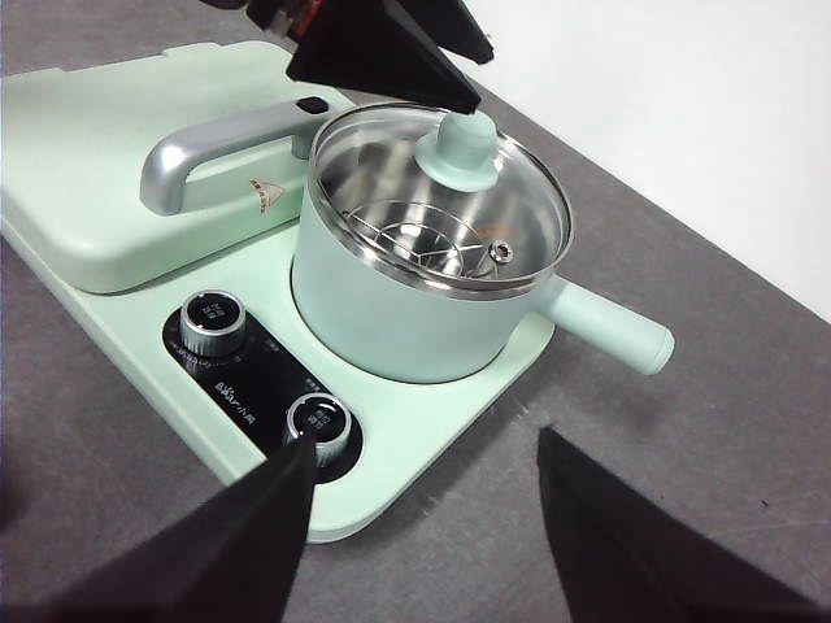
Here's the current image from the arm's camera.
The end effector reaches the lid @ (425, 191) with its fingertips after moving 0.0 inches left, 0.6 inches up and 9.2 inches forward.
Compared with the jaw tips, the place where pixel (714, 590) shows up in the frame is lower.
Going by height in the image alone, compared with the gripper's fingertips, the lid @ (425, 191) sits higher.
